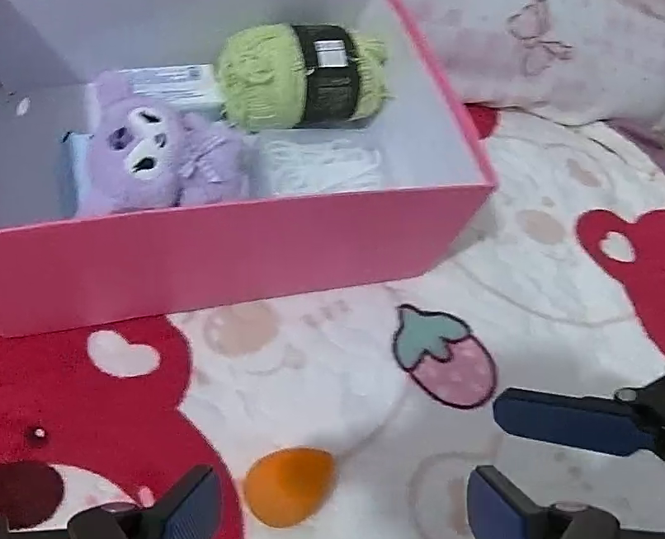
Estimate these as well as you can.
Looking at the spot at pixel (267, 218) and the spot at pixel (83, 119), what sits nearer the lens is the spot at pixel (267, 218).
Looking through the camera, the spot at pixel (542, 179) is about 20 in away.
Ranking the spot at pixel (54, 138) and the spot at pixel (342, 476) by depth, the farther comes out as the spot at pixel (54, 138).
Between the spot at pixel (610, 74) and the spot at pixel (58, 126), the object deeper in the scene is the spot at pixel (610, 74).
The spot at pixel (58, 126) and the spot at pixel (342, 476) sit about 12 in from each other.
